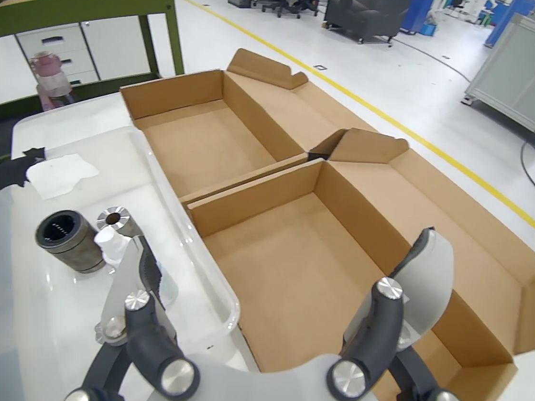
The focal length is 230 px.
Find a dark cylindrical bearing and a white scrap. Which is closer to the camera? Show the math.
Dark cylindrical bearing: at (69, 241), depth ≈ 24.0 cm
White scrap: at (62, 174), depth ≈ 29.4 cm
Compare the depths: 24.0 < 29.4
Closer: dark cylindrical bearing
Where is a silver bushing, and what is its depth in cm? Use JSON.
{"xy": [114, 218], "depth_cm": 28.9}
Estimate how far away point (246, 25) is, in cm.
282.4
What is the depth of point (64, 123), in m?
0.46
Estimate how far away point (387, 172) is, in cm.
42.7
